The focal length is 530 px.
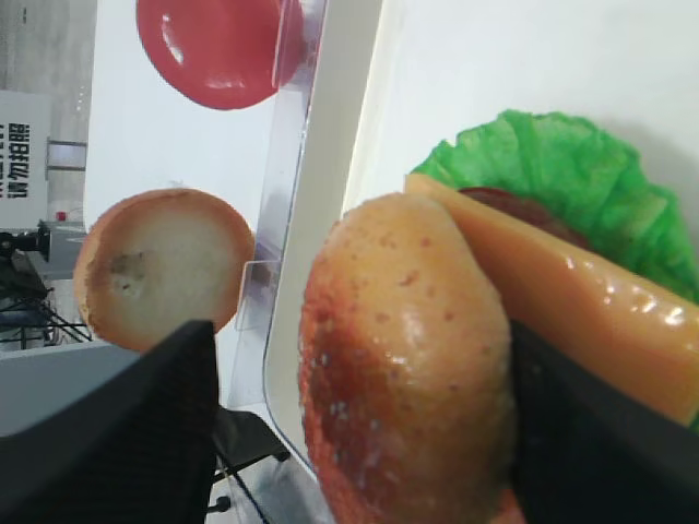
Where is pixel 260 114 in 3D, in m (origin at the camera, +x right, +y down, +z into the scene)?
(-0.058, -0.082, 0.336)

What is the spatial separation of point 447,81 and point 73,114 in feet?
14.394

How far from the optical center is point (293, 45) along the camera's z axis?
0.246 m

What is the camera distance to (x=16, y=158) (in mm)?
2427

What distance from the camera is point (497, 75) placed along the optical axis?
0.645 feet

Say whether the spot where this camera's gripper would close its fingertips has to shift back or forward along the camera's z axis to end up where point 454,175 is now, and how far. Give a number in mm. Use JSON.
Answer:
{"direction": "forward", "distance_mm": 59}

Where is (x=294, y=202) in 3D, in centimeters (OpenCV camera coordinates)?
(-2.8, -2.1, 25.8)

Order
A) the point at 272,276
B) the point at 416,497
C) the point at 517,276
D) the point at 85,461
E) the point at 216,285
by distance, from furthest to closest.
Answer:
the point at 216,285 > the point at 272,276 > the point at 517,276 > the point at 416,497 > the point at 85,461

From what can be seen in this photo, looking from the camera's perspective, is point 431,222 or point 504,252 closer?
point 431,222

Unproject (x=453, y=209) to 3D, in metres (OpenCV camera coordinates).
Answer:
(0.028, -0.010, 0.147)

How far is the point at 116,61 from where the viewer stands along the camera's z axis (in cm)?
54.2

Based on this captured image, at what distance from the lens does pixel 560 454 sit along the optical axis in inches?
3.36

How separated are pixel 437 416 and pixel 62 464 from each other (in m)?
0.060

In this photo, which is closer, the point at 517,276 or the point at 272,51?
the point at 517,276

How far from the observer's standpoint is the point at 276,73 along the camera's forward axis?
25.4 centimetres

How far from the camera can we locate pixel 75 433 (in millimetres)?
73

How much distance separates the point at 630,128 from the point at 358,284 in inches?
4.19

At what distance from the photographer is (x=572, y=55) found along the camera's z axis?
0.571ft

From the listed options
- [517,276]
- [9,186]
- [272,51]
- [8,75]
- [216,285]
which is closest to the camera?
[517,276]

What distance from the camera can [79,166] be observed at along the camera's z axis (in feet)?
9.481

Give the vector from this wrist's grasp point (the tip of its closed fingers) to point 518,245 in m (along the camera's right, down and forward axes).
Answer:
(0.041, -0.025, 0.009)

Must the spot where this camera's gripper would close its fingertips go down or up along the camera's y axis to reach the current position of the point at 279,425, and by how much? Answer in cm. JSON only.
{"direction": "down", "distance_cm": 6.9}

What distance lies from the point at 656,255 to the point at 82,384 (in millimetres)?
931

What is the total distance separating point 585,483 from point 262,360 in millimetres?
250

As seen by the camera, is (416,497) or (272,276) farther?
(272,276)

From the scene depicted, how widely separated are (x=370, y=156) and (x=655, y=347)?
16.6 centimetres

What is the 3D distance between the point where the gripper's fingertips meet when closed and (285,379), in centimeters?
17.4
